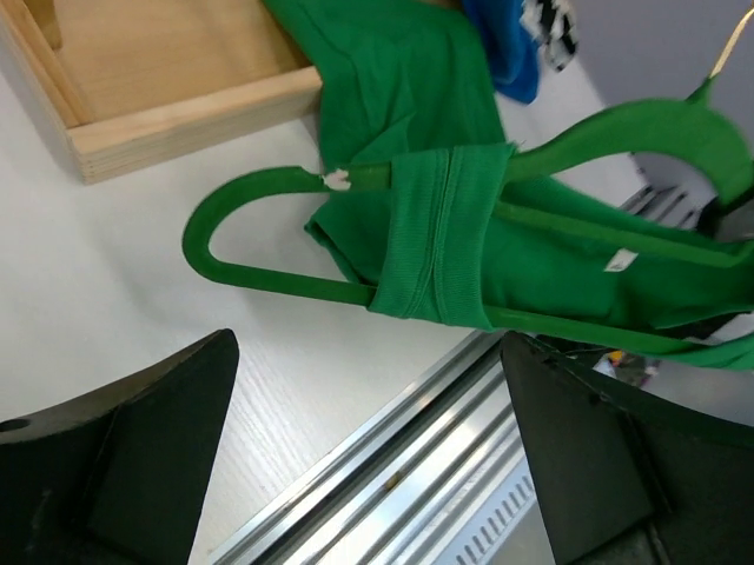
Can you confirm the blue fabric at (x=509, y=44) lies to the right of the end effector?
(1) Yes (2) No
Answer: (1) Yes
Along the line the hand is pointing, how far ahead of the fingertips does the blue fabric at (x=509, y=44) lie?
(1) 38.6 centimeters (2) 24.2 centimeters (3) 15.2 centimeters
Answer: (1) 38.6 centimeters
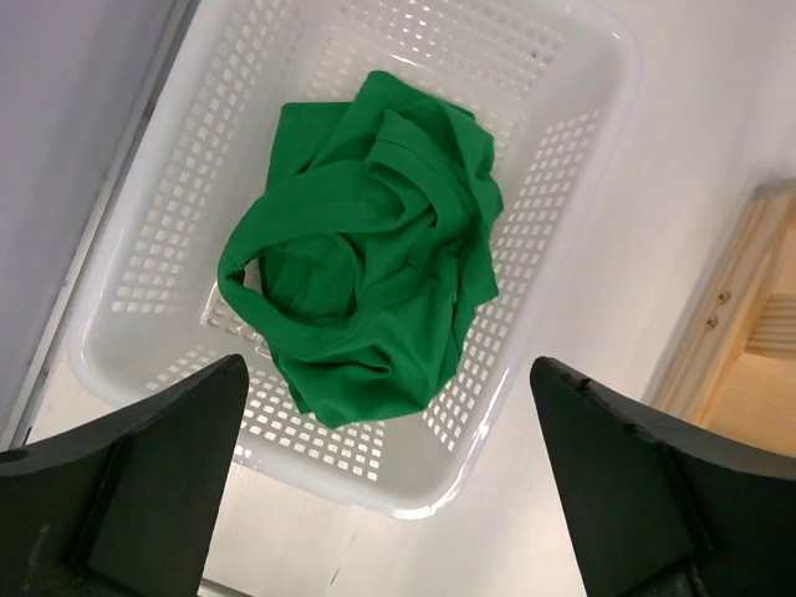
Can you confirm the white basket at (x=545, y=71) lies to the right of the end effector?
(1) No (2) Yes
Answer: (2) Yes
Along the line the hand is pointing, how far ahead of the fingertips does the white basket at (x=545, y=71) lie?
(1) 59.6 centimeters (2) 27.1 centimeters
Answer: (2) 27.1 centimeters
